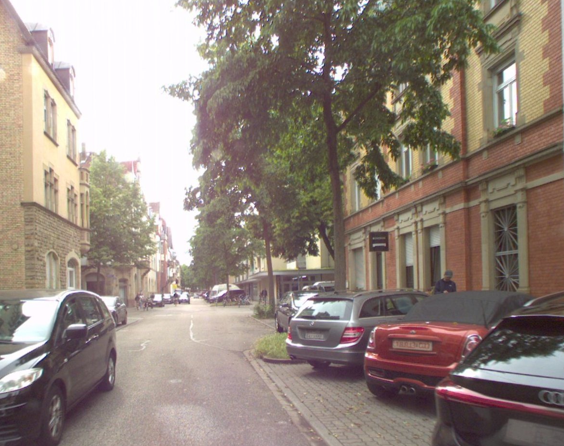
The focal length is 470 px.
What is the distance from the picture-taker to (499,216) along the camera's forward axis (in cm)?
1406

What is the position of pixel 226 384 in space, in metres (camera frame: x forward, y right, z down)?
(7.30, -0.92, 2.58)

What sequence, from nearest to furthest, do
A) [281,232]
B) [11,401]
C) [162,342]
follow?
1. [11,401]
2. [162,342]
3. [281,232]

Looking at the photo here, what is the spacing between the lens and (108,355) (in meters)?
6.56

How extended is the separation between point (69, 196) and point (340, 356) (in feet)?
71.6

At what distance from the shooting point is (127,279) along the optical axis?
48527 millimetres

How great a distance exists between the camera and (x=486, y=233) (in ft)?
46.6

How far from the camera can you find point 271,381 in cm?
765

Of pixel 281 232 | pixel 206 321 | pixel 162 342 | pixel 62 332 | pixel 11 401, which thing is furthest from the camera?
pixel 281 232

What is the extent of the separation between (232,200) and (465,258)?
1262cm

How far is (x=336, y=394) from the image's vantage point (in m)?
6.64

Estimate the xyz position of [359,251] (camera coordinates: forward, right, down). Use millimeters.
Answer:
(24724, 3624, 1479)

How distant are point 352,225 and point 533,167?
12.9 metres

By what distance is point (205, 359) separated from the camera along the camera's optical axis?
32.9 ft

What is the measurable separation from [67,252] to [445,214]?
59.4 ft

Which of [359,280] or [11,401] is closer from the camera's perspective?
[11,401]

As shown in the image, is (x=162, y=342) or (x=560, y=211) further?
(x=162, y=342)

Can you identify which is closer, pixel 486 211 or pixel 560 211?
pixel 560 211

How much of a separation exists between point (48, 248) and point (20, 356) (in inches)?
718

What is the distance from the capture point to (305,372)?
8320 mm

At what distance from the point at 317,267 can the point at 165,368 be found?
133ft

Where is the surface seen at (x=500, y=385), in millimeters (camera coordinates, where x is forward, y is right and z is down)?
(2665, 1124, 867)

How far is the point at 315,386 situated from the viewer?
720 cm
